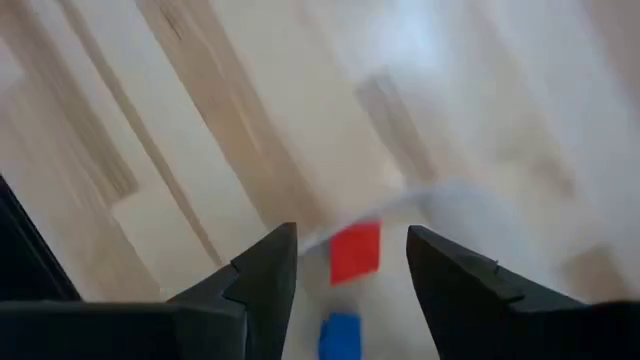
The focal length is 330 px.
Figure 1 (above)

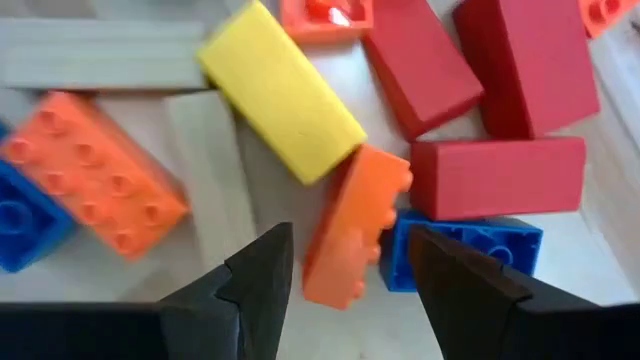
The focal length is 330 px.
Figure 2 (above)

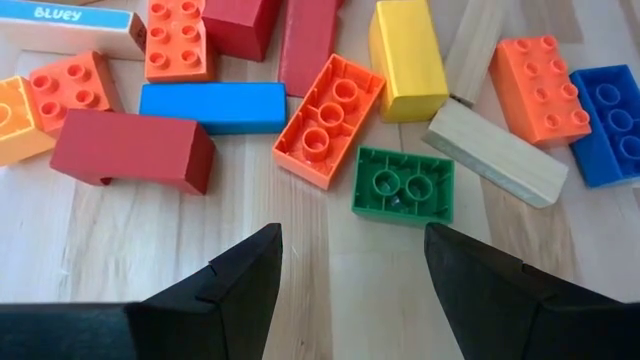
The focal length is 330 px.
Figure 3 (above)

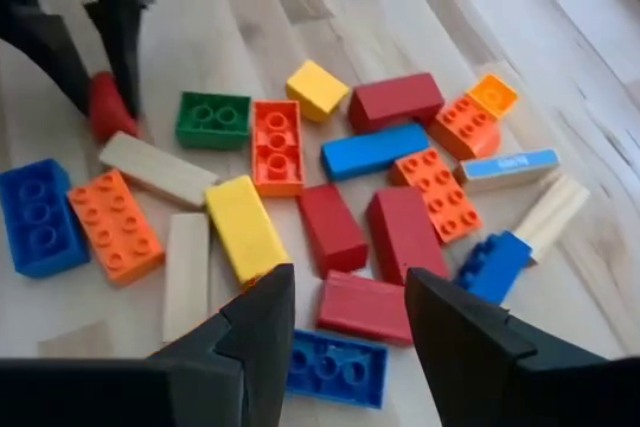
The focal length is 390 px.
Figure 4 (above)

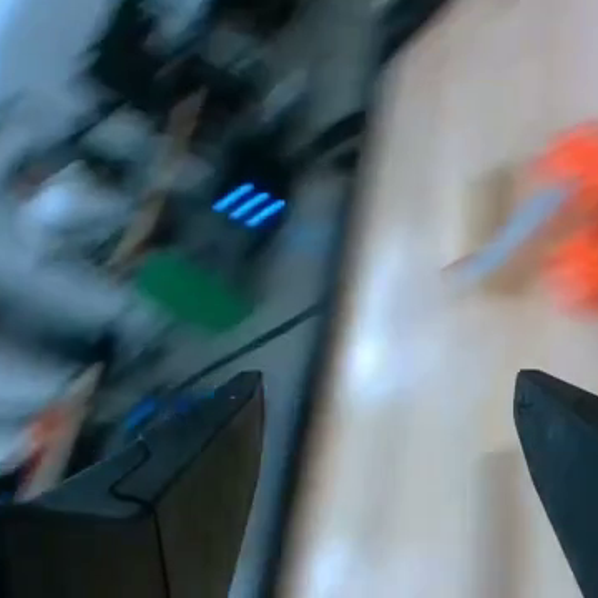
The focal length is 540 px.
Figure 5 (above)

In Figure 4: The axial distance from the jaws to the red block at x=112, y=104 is 15.7 cm.
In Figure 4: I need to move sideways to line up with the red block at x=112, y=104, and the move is 14.2 cm left.
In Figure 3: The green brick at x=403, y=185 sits 5.8 cm from the gripper's fingertips.
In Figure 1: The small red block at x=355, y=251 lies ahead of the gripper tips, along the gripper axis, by 8.0 cm.
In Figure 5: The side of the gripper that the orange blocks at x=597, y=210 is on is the right.
